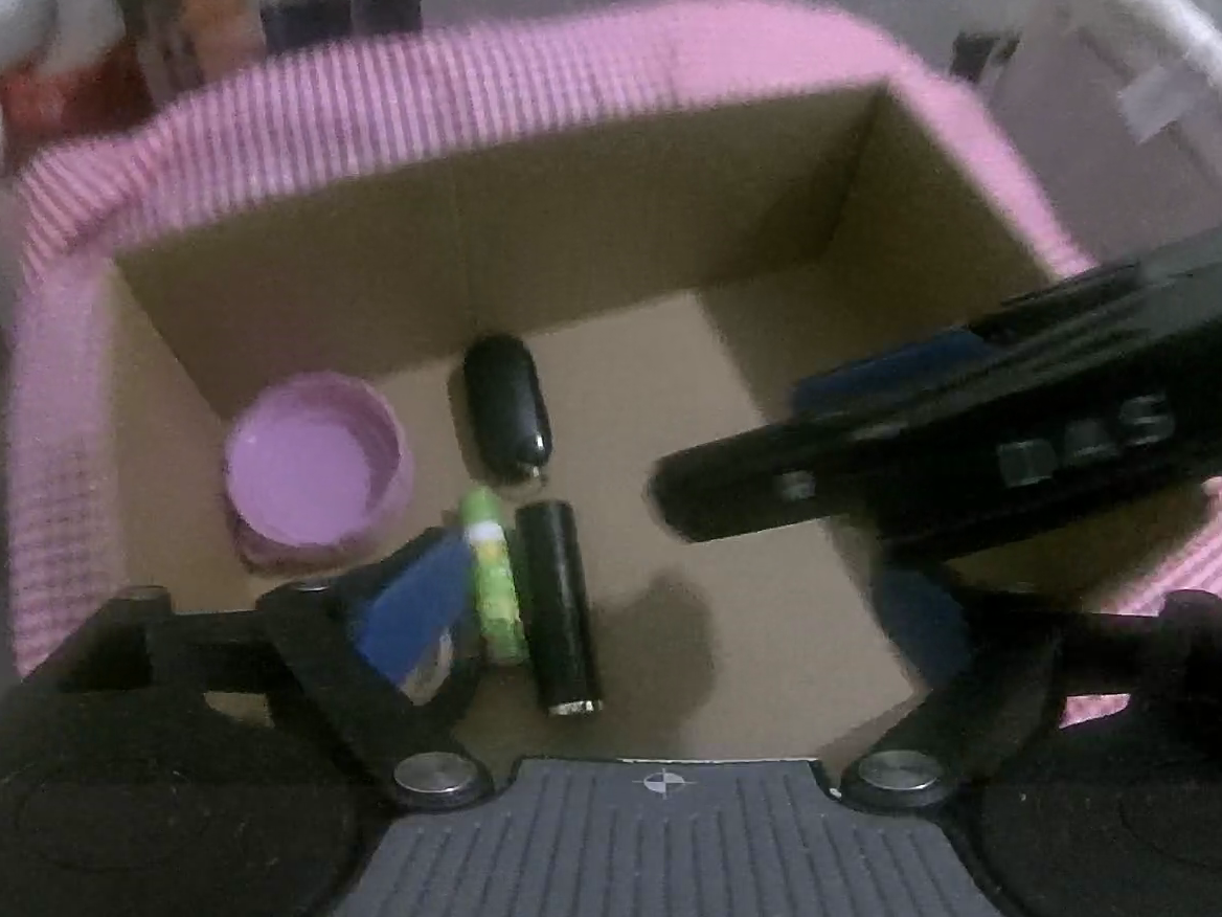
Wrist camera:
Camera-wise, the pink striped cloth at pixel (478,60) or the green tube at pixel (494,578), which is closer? The green tube
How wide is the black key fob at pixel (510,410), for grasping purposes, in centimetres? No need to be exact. 3 centimetres
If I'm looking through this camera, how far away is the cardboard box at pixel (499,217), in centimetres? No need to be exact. 27 centimetres
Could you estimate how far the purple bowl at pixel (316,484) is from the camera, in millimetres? 264 millimetres
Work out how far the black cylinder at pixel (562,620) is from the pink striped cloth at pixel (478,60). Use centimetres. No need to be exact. 30 centimetres
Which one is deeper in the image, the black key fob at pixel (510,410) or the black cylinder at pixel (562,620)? The black key fob
